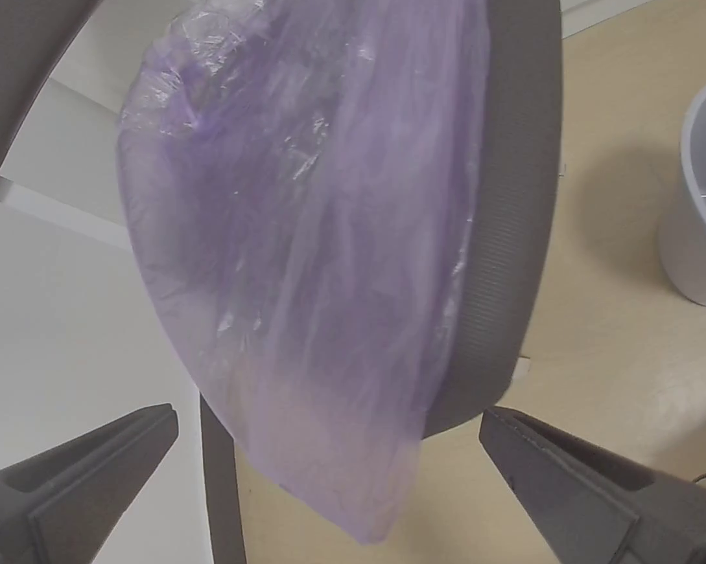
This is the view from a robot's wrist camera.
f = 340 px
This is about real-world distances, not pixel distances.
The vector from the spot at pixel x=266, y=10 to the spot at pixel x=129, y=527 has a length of 0.847 meters.
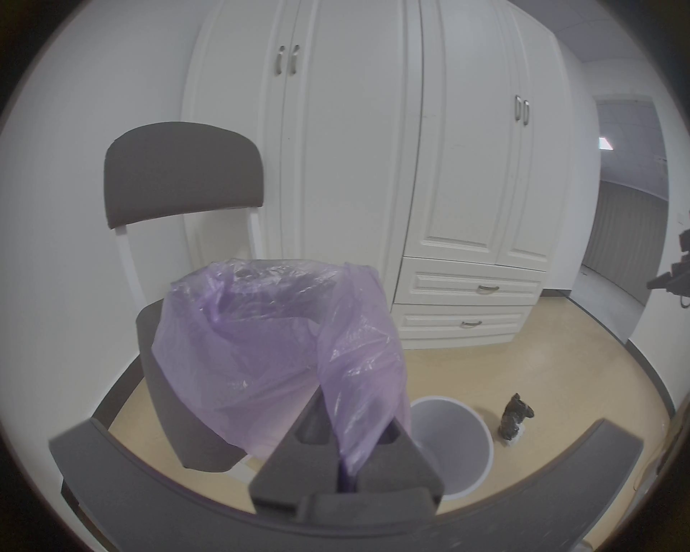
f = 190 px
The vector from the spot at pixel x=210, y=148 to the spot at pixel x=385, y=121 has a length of 0.459 meters.
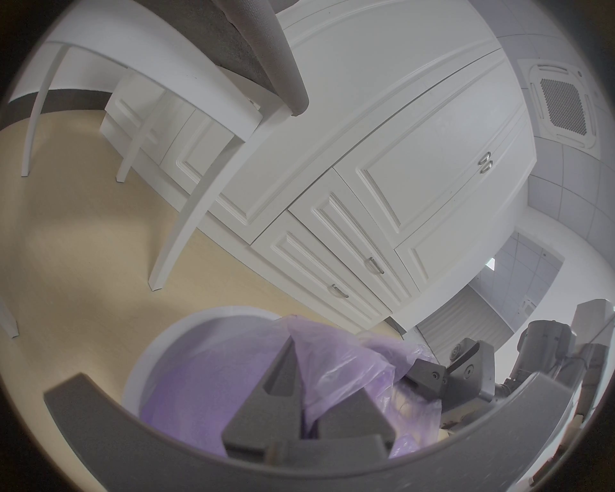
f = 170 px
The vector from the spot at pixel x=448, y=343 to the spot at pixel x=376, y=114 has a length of 6.988 meters.
